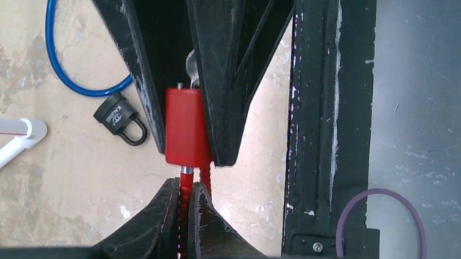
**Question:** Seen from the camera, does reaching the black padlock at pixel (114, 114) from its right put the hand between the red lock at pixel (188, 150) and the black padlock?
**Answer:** Yes

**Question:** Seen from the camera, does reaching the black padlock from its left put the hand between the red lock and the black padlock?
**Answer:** No

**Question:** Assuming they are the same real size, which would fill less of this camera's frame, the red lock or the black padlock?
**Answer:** The black padlock

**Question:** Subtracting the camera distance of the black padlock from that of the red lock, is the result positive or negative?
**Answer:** Negative

